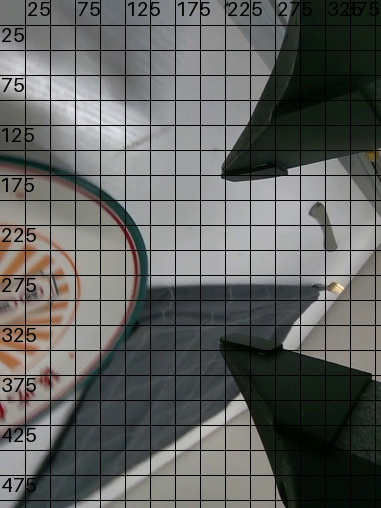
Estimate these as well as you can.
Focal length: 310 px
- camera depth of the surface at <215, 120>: 19.5 centimeters
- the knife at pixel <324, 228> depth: 44.5 centimeters
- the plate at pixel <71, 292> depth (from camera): 19.1 centimeters
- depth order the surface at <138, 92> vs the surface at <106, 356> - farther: the surface at <106, 356>
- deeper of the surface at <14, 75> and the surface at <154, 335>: the surface at <154, 335>
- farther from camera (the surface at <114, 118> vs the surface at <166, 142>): the surface at <166, 142>
